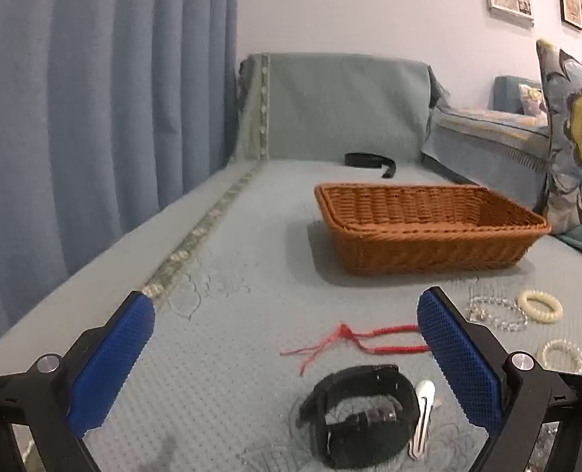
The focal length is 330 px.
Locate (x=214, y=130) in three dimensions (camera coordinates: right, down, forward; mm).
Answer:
(-291, -393, 1182)

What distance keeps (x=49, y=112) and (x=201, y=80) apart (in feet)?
1.898

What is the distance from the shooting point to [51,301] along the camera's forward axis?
303 millimetres

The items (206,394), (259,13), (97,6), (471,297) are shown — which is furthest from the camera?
(259,13)

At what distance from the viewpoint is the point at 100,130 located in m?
0.486

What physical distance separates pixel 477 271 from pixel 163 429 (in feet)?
1.186

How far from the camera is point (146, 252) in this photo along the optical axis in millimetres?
424

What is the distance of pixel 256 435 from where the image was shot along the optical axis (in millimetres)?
175

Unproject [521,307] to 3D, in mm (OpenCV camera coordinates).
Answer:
(235, 80, 274)

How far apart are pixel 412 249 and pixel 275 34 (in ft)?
4.406

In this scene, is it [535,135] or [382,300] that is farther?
[535,135]

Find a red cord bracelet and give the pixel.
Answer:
(357, 343)

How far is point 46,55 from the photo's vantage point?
32.9cm

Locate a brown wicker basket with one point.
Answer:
(427, 228)

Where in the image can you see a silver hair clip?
(422, 416)

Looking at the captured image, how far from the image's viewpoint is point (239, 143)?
125.6 cm

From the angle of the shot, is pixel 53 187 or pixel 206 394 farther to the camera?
pixel 53 187

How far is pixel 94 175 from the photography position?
500 mm

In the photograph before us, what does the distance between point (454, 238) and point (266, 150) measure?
1043mm

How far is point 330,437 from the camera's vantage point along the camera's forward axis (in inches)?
5.86

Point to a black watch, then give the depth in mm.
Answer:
[362,416], 145 mm
